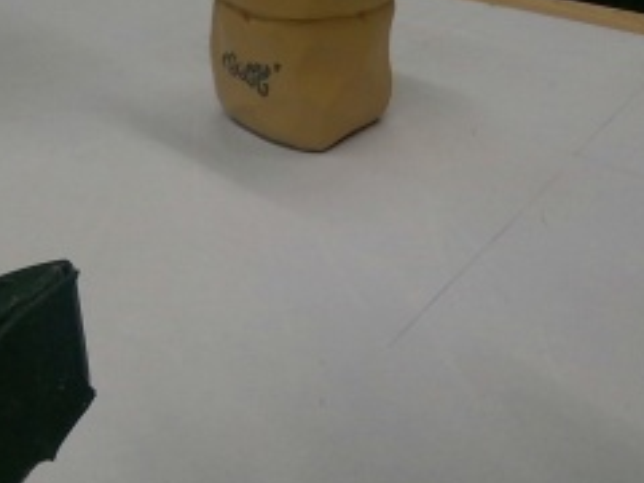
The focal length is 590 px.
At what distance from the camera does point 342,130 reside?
256 mm

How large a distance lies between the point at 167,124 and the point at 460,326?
0.18 metres

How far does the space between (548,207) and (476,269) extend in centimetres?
4.8

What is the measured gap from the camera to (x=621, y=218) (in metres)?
0.21

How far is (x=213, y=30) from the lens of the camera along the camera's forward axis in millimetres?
261

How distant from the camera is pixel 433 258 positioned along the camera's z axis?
20.3 centimetres

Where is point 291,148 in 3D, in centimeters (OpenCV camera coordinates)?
(-1.4, -4.1, 26.3)

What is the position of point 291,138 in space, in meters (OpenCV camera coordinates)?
(-0.013, -0.045, 0.255)

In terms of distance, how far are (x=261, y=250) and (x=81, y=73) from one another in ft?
0.66

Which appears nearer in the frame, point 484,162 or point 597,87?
point 484,162

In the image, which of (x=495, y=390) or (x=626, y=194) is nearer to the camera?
(x=495, y=390)

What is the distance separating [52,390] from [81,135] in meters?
0.23

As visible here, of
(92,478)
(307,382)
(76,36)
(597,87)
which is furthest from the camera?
(76,36)

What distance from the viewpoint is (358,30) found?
0.768 feet

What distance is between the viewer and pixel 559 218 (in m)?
0.22

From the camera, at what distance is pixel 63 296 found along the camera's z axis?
0.08m

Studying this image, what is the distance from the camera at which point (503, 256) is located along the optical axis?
0.662 ft
